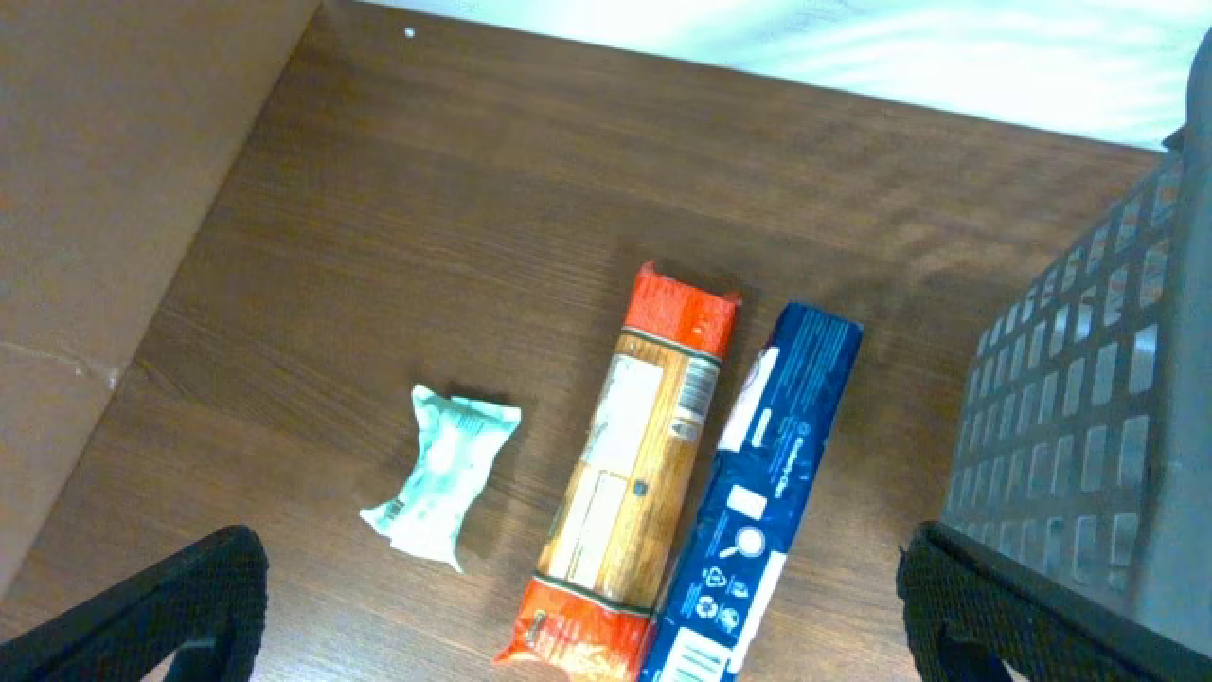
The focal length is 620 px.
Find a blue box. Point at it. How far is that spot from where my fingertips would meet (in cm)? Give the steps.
Where the fingertips would meet: pixel (601, 559), depth ≈ 9.5 cm
Blue box: pixel (781, 419), depth ≈ 39.0 cm
Ahead = object depth − fingertip depth = 39.0 − 9.5 = 29.5 cm
Right of the fingertips ≈ 11.1 cm
Down from the fingertips ≈ 1.5 cm
Distance = √(ahead² + right² + down²) = √(29.5² + 11.1² + 1.5²) = 31.6 cm
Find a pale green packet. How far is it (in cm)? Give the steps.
Position in the image: (464, 427)
Edge pixels: (406, 553), (467, 397)
Apparent size = √((467 − 406)² + (553 − 397)²) = 168 px
Physical size ≈ 11.7 cm
Depth = focal length × physical size / apparent size = 620 × 11.7 / 168 = 43.2 cm
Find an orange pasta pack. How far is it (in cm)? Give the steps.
Position in the image: (595, 584)
Edge pixels: (578, 464), (680, 501)
Apparent size = √((680 − 578)² + (501 − 464)²) = 109 px
Physical size ≈ 7.5 cm
Depth = focal length × physical size / apparent size = 620 × 7.5 / 109 = 42.7 cm
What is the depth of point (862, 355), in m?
0.467
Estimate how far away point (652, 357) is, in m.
0.443
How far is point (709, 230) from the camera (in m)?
0.510
